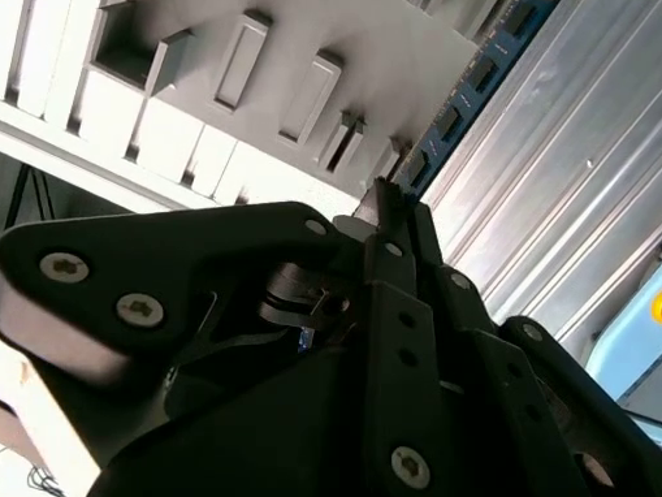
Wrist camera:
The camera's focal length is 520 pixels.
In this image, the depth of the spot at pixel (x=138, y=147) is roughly 35 cm.
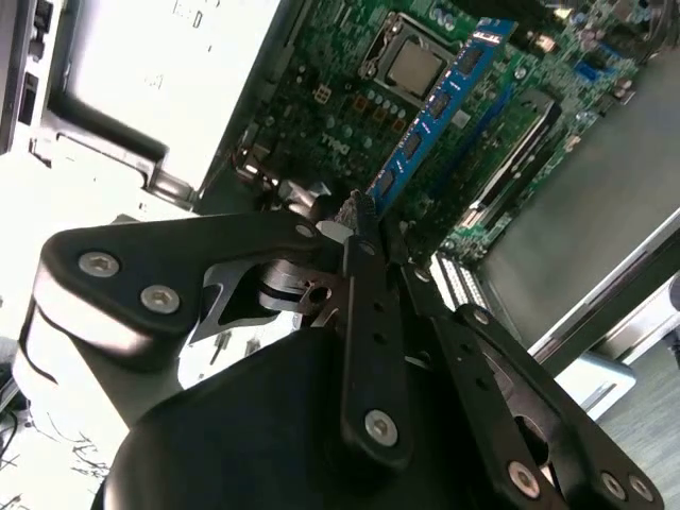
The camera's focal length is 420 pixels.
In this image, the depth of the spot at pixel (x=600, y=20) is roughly 31 cm.
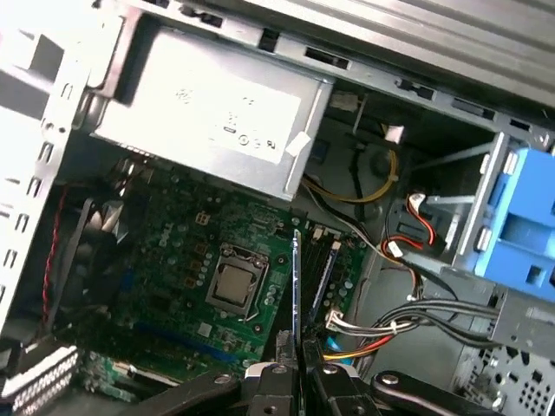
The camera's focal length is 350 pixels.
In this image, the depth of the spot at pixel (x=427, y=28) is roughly 19 cm.
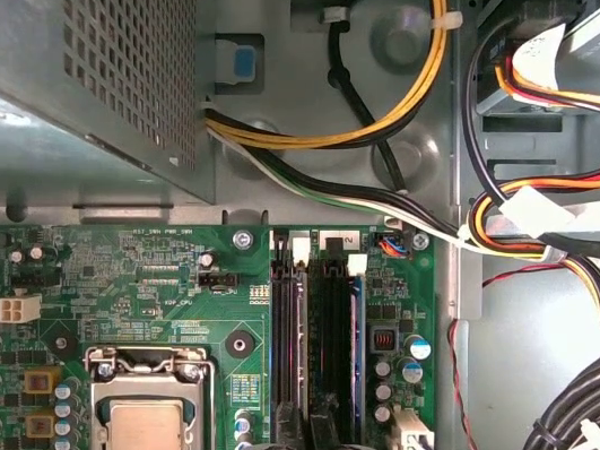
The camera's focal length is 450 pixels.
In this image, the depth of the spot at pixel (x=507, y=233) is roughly 16 cm.
